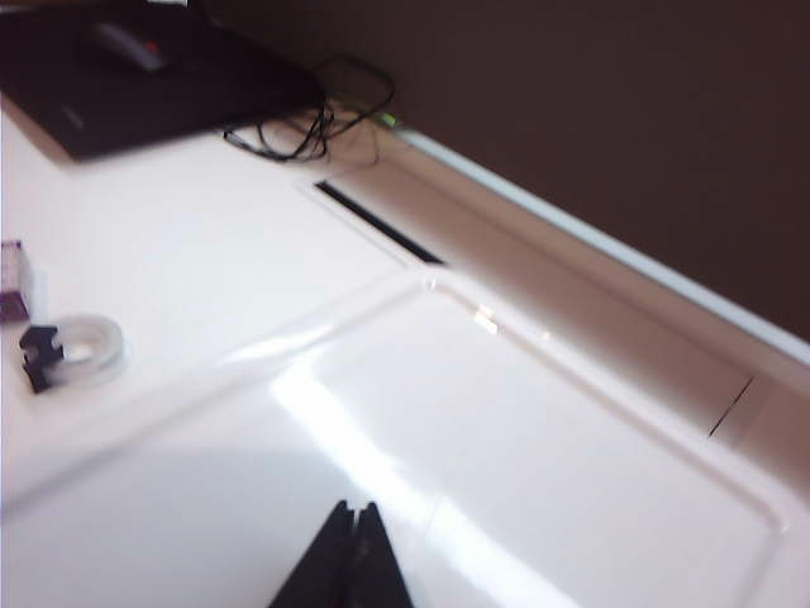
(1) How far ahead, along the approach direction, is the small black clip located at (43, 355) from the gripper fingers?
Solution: 0.188 m
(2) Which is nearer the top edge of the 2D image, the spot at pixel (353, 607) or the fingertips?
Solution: The fingertips
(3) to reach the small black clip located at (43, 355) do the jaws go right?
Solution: No
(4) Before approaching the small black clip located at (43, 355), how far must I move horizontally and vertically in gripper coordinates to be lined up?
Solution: 0.196 m to the left; 0.108 m down
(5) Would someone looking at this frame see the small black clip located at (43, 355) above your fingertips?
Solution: Yes
